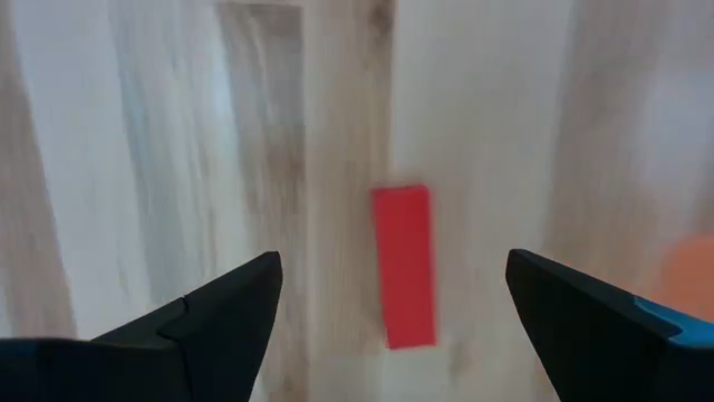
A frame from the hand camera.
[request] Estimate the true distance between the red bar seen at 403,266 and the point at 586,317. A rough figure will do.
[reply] 118 mm
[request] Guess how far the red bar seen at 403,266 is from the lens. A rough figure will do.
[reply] 189 mm
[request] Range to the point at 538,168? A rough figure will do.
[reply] 194 mm
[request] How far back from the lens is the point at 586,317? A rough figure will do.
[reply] 74 mm
